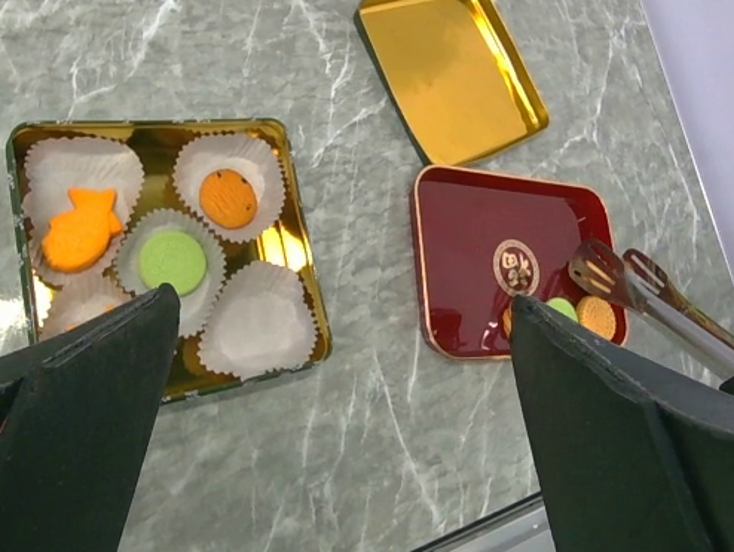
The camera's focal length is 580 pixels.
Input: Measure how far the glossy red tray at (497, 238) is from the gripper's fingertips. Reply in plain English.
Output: The glossy red tray is 410 millimeters away.
